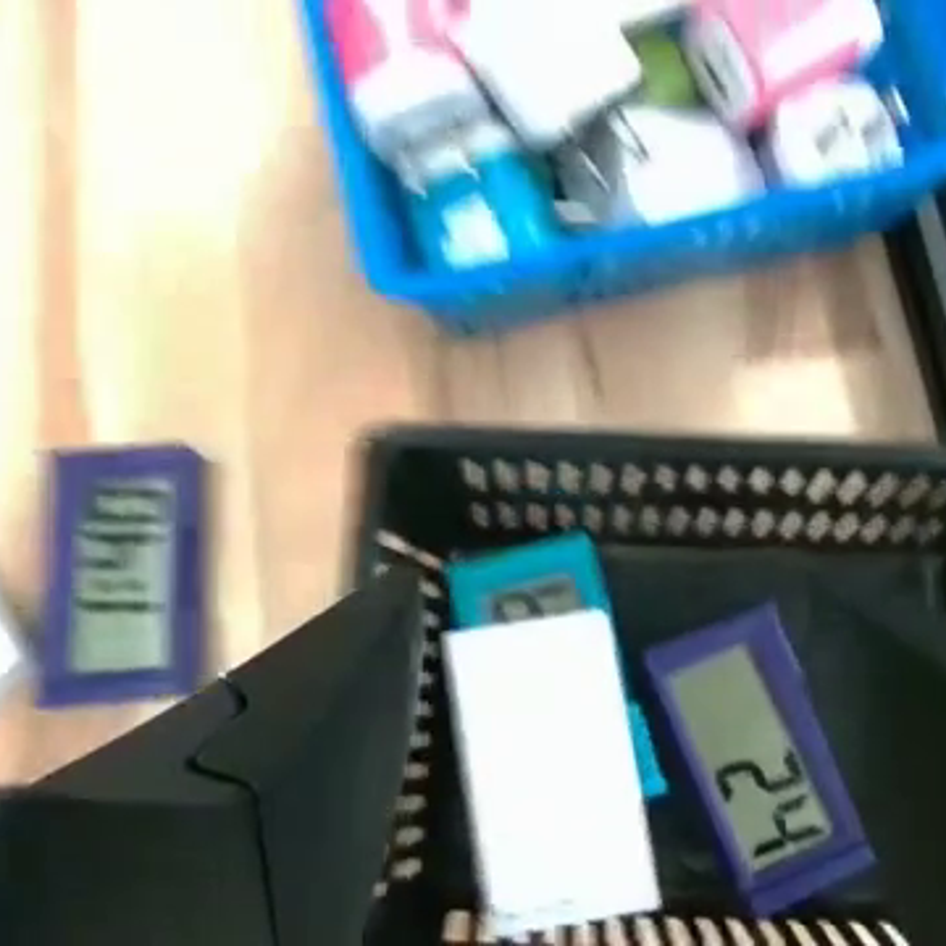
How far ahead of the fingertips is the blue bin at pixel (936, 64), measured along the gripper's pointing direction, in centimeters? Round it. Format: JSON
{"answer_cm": 13}
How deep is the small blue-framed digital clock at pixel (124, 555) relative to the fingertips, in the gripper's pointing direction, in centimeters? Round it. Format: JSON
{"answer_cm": 9}
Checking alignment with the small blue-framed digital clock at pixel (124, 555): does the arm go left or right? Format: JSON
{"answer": "left"}
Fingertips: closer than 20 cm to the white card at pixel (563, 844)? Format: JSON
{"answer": true}
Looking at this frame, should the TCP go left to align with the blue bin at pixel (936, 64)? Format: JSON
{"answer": false}
